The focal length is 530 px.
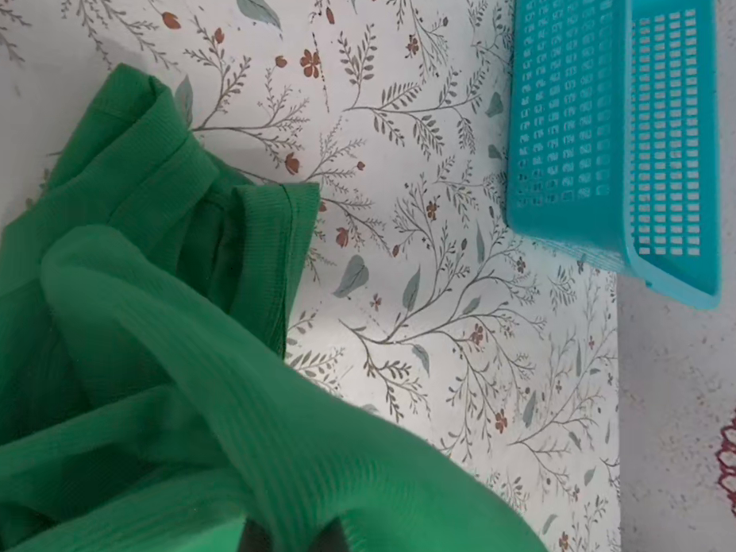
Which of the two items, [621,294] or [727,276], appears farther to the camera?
[621,294]

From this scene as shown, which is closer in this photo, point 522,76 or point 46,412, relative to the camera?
point 46,412

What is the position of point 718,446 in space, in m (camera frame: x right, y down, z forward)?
(0.373, 0.167, 0.656)

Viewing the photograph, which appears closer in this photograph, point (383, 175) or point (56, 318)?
point (56, 318)

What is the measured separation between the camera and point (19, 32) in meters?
0.188

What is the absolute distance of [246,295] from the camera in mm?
256

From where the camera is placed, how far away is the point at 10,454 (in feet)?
0.565

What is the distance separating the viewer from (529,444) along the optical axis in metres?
0.486

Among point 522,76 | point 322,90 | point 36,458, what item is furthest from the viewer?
point 522,76

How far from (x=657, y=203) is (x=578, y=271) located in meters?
0.118

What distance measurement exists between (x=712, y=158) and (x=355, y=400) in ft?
1.514

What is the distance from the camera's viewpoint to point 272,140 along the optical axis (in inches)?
11.03

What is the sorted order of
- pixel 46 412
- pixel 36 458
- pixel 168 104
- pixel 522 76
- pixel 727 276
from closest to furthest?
pixel 36 458 → pixel 46 412 → pixel 168 104 → pixel 522 76 → pixel 727 276

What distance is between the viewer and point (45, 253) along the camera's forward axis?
189 millimetres

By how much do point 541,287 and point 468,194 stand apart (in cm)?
13.5

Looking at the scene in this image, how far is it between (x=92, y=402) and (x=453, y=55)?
0.338m

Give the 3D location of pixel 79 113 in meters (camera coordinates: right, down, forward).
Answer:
(-0.122, -0.064, 0.206)

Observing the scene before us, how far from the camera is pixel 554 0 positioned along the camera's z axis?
446mm

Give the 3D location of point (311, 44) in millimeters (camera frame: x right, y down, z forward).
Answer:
(-35, -128, 301)

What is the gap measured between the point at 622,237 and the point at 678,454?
0.396 m

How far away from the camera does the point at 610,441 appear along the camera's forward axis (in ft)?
2.002

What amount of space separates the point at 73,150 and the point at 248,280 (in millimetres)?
96

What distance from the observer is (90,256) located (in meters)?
0.185
